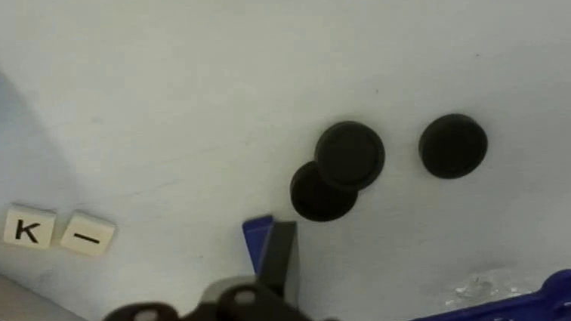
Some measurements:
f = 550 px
Where along the depth axis is the spot at pixel (x=279, y=91), counting from the camera? Roughly is fine. Write numbers in words.
Answer: two hundred twenty-nine millimetres
Which is closer to the camera if you compare the spot at pixel (x=211, y=214) and the spot at pixel (x=98, y=97)?
Answer: the spot at pixel (x=98, y=97)
I want the one farther from the camera, the spot at pixel (x=246, y=98) or the spot at pixel (x=267, y=266).
Answer: the spot at pixel (x=246, y=98)
At what distance from the camera does the spot at pixel (x=259, y=152) appear? Roughly is fine. Write numbers in words.
Answer: two hundred forty-four millimetres
Tell me the distance from the camera to the spot at pixel (x=312, y=174). Roughly is fine. Write numbers in words.
Answer: two hundred forty-nine millimetres
Using depth, how far is the spot at pixel (x=211, y=214) from the spot at pixel (x=279, y=91)? Roughly is fine. Write numbers in words.
Answer: sixty-nine millimetres
Please estimate how far the spot at pixel (x=267, y=266) lies from the spot at pixel (x=312, y=174). Roughly is fine. Write numbers in words.
Answer: one hundred twenty-three millimetres
